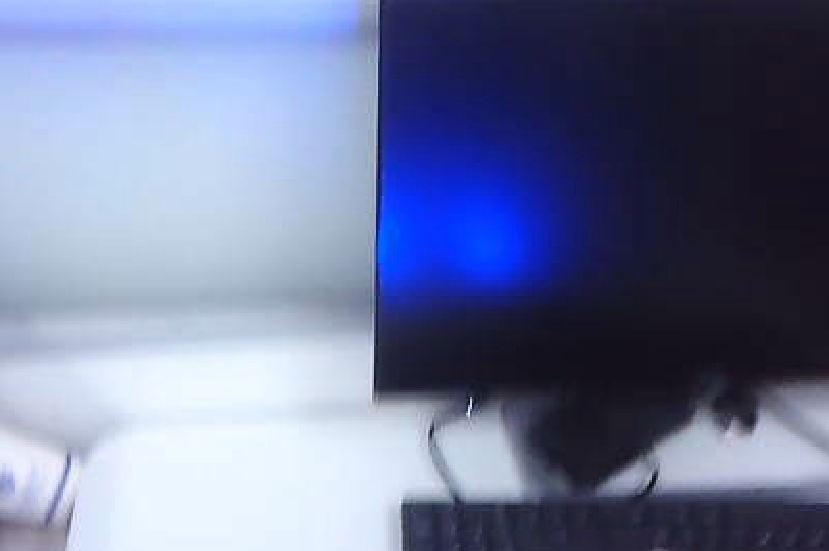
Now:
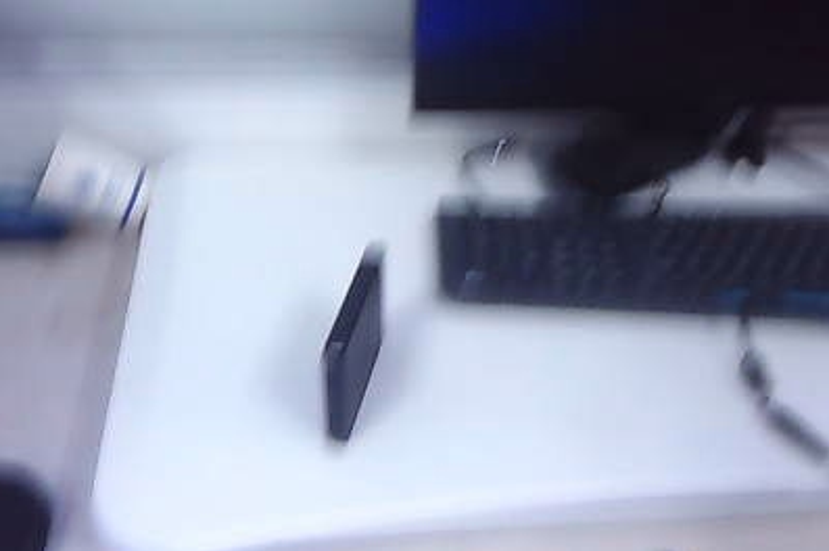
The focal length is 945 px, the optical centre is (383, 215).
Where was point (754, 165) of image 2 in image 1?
[748, 427]
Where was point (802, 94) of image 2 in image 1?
[799, 371]
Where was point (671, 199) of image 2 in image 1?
[663, 478]
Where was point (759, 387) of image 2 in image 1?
out of view
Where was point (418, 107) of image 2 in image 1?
[379, 386]
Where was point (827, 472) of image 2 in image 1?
out of view
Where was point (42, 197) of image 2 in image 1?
out of view
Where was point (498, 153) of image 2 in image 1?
[468, 415]
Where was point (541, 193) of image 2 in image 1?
[518, 471]
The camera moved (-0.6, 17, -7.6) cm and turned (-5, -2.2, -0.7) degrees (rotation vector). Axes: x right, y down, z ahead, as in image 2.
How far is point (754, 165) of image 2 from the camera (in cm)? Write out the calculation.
Match in image 1: (748, 427)
Lens distortion: small
With the camera's turn undone = (748, 427) rotated by (5, 2.2, 0.7) degrees = (782, 349)
Disparity in y = 349 − 165 = 184 px
Pixels from centre = 349 − 215 = 134 px
Depth = (focal length × move down − pixels from centre × move ahead) / disparity = (945 × 17 − 134 × (-7.6)) / 184 = (16065 − (-1018.4)) / 184 = 17083.4 / 184 = 92.8 cm
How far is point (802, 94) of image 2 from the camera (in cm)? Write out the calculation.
Match in image 1: (799, 371)
Lens distortion: small
With the camera's turn undone = (799, 371) rotated by (5, 2.2, 0.7) degrees = (837, 295)
Disparity in y = 295 − 94 = 201 px
Pixels from centre = 295 − 215 = 80 px
Depth = (focal length × move down − pixels from centre × move ahead) / disparity = (945 × 17 − 80 × (-7.6)) / 201 = (16065 − (-608)) / 201 = 16673 / 201 = 83.0 cm
